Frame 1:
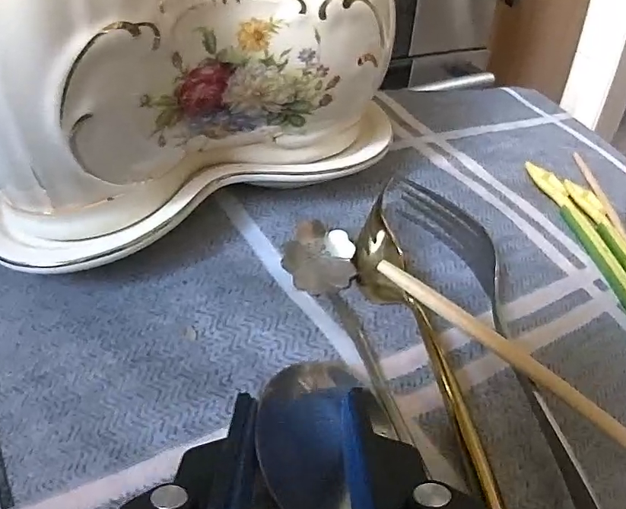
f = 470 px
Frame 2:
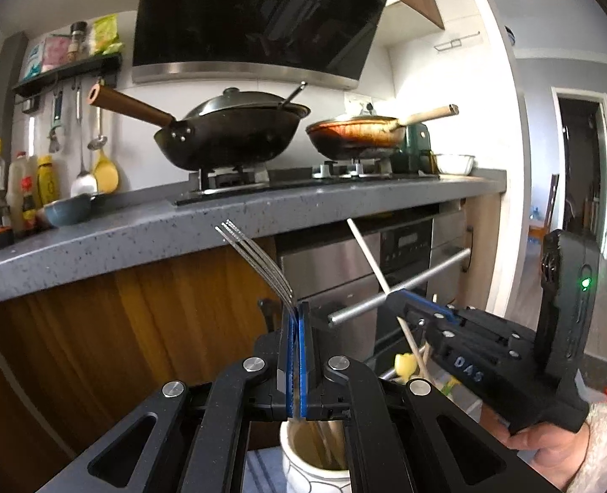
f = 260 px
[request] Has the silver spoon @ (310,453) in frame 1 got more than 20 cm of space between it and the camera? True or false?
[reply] False
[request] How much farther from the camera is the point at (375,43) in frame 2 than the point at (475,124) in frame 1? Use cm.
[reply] 78.8 cm
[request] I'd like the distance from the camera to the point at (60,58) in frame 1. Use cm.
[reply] 9.8 cm
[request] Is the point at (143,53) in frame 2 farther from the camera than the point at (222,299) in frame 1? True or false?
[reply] True
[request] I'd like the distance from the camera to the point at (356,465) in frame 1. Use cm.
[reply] 8.8 cm
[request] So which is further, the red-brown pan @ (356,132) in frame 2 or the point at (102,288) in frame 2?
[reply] The red-brown pan @ (356,132) in frame 2
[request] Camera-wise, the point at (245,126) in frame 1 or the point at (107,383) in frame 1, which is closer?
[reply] The point at (107,383) in frame 1
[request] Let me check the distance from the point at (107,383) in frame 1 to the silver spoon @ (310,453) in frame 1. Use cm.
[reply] 6.8 cm
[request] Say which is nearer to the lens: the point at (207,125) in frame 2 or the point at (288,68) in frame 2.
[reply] The point at (207,125) in frame 2
